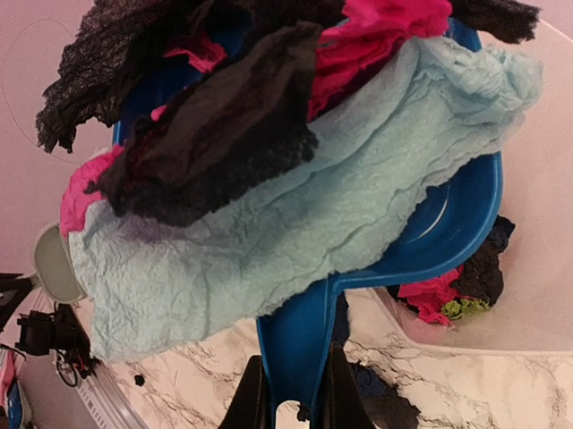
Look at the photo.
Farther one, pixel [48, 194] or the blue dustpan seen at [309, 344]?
pixel [48, 194]
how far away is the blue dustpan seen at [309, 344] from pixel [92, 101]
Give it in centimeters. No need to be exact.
10 cm
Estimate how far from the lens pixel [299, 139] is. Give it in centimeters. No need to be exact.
6 cm
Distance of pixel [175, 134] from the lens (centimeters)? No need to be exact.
6 cm
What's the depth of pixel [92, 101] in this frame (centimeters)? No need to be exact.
8 cm
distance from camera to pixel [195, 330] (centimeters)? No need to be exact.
7 cm
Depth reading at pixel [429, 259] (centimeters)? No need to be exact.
8 cm
